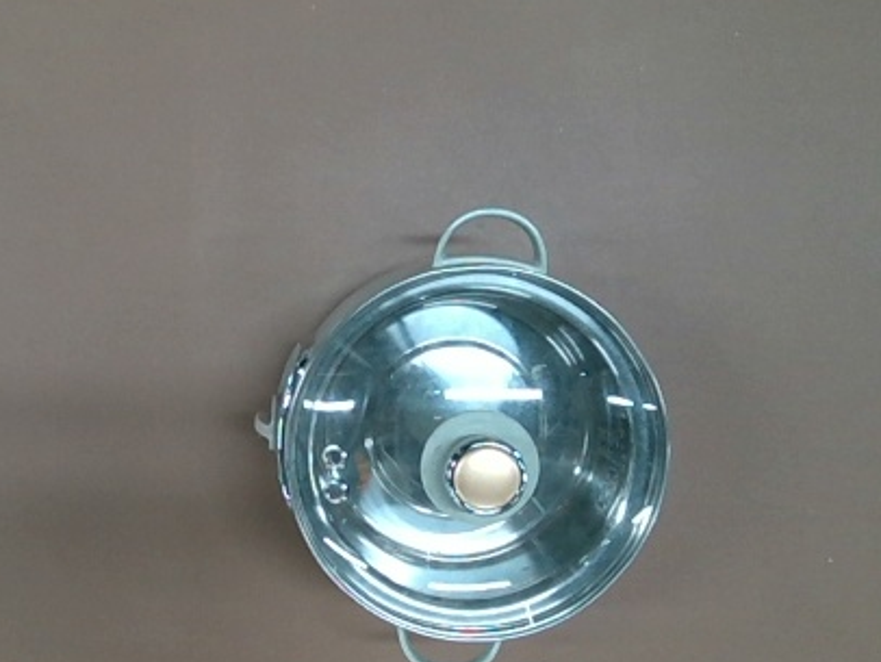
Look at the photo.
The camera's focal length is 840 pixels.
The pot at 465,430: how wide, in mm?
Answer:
241
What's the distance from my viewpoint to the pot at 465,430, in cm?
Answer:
49.7
